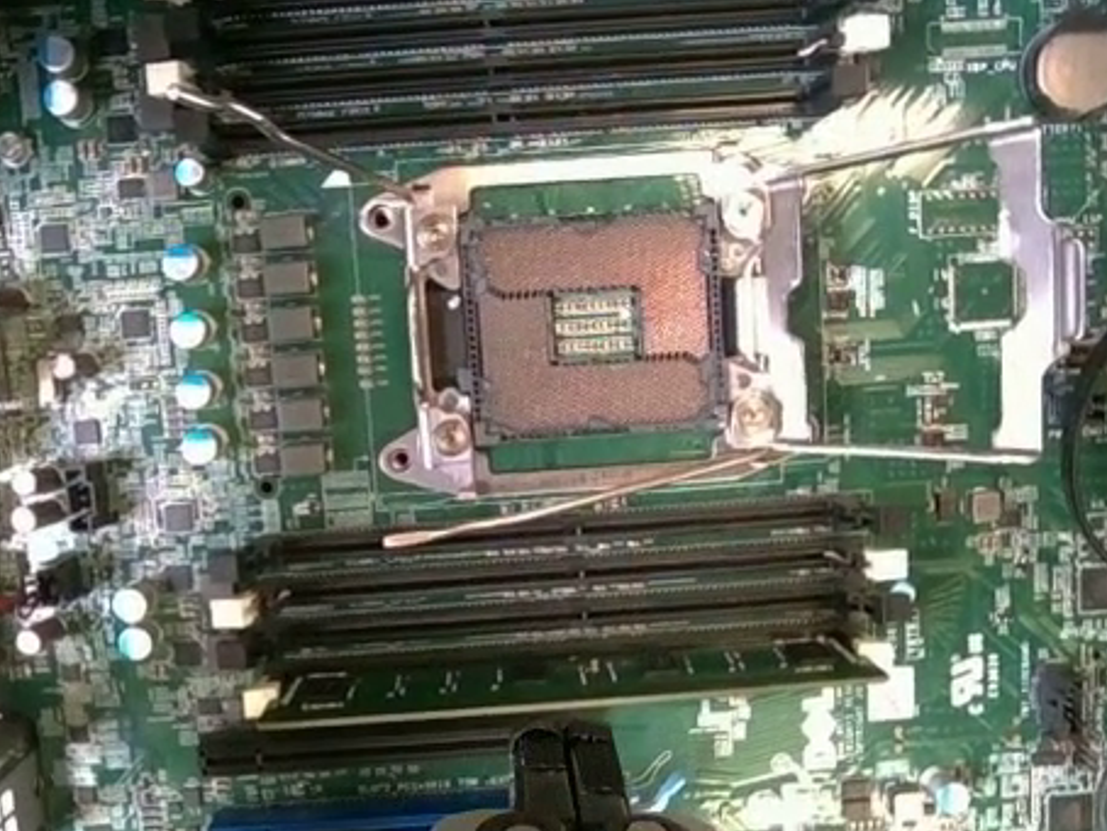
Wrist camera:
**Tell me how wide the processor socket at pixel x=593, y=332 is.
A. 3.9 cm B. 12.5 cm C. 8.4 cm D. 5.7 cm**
D

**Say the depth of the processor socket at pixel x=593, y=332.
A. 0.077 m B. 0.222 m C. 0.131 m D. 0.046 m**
B

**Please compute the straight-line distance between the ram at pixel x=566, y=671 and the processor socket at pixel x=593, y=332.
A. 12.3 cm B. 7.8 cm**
B

